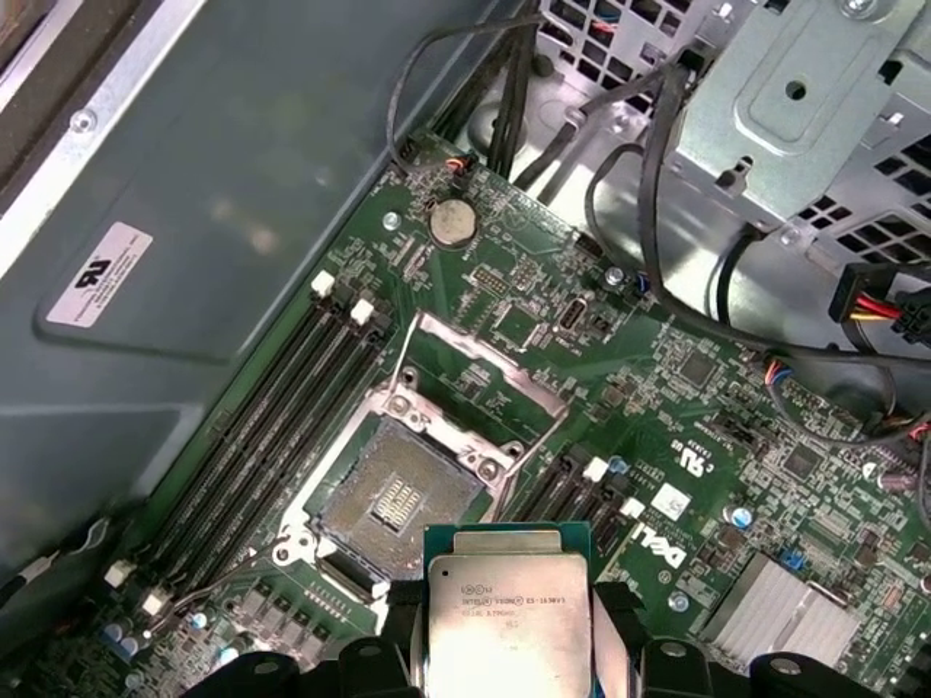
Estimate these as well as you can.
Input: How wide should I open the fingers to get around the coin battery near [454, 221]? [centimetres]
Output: 2.1 centimeters
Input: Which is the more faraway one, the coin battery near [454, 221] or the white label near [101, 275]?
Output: the coin battery
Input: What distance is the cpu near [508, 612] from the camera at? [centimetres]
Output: 15.0 centimeters
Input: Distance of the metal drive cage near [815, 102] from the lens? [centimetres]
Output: 16.7 centimeters
